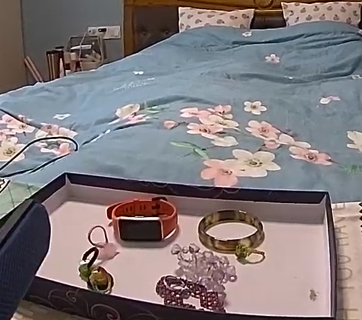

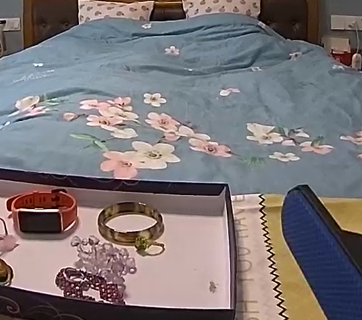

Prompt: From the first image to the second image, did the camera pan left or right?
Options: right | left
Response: right

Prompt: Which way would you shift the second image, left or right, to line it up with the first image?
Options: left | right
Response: right

